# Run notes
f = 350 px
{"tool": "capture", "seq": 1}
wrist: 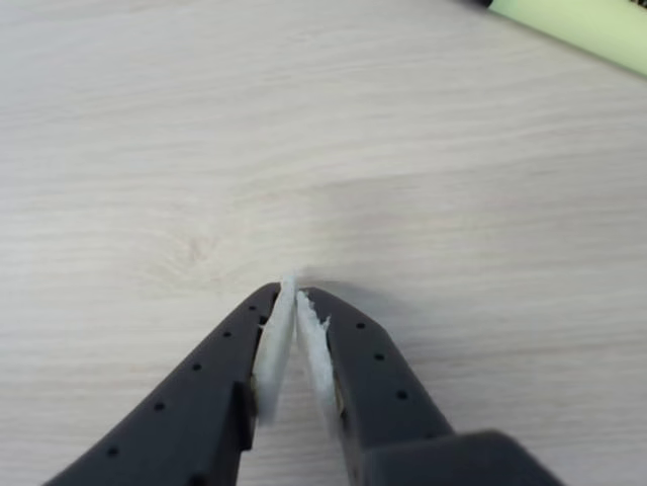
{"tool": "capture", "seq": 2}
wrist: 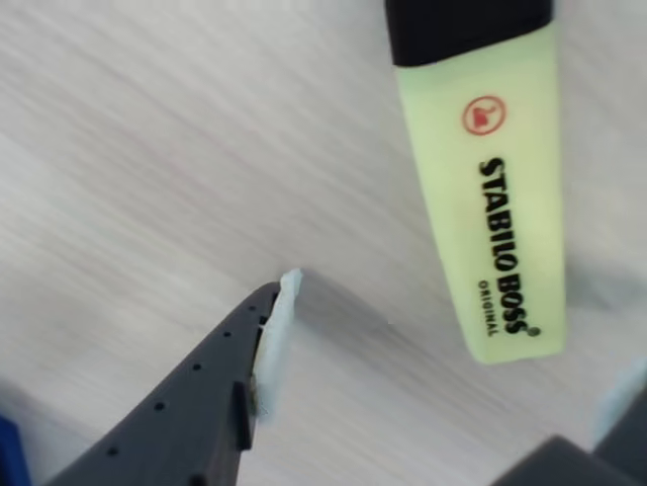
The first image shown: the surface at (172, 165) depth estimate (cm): 13.8
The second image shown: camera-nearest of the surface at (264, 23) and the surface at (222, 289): surface at (264, 23)
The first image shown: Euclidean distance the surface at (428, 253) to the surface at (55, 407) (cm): 14.5
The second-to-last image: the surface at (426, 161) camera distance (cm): 12.5
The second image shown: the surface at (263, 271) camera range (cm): 12.2
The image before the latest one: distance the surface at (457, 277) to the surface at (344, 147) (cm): 6.1
